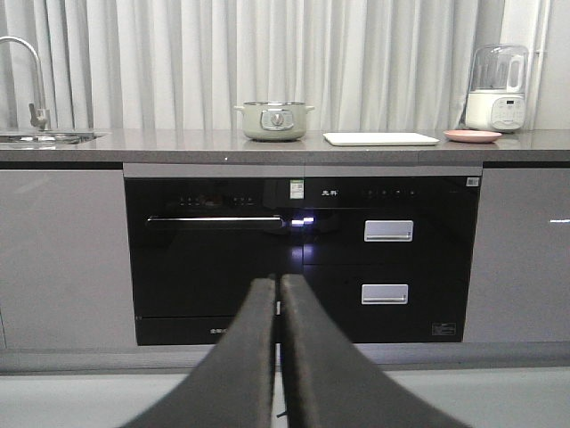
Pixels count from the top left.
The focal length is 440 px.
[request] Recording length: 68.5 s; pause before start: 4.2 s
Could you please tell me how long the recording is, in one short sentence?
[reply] The recording is 68.5 s long.
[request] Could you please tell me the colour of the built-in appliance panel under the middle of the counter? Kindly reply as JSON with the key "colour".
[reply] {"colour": "black"}
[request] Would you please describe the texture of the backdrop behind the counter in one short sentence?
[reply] The backdrop has vertical folds or ridges, like a pleated curtain.
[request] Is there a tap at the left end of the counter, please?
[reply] Yes, there is.
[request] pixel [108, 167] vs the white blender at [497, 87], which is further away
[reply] The white blender at [497, 87]
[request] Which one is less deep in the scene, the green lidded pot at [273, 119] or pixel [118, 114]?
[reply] The green lidded pot at [273, 119]
